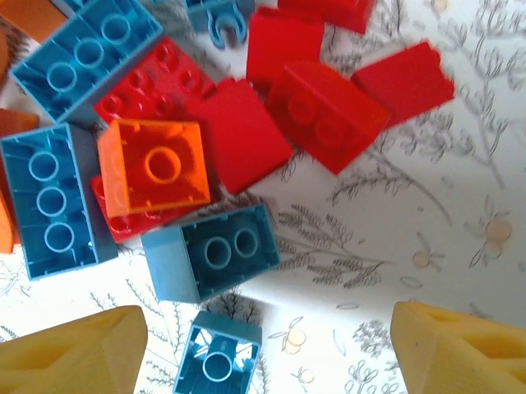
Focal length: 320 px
Operator: Which side of the orange brick at (152,160), right or left in the camera view, faces away from the longer light blue brick at (50,162)?
Options: right | left
Robot: right
Operator: Compared with the longer light blue brick at (50,162), which side edge of the frame is the orange brick at (152,160) farther from, right or left?
Options: left | right
Robot: left
